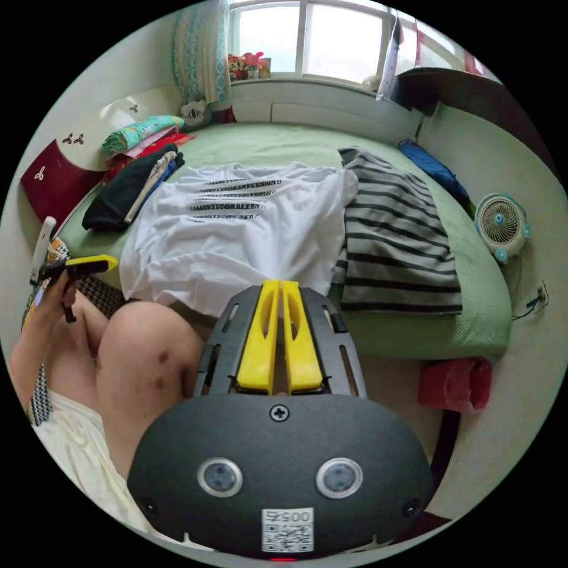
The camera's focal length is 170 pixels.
Distance, the point at (357, 226) to the point at (340, 284) (cm)?
=> ~9.6 centimeters.
Which object lies further away from the lens, the point at (368, 164) or the point at (340, 284)?
=> The point at (368, 164).
How far would I have to move to get from the point at (218, 212) to the point at (273, 185) in a straight line (cm)?
=> ~14.4 centimeters.
